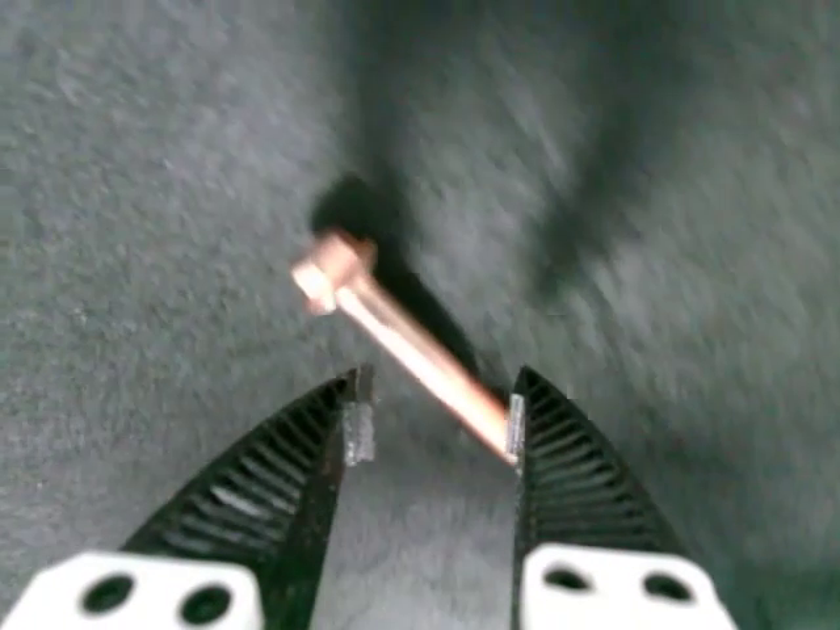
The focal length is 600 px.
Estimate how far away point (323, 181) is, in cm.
12.7
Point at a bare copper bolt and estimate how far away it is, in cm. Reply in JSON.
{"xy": [394, 347], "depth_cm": 14.1}
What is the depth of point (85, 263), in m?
0.14
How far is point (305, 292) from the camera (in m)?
0.14
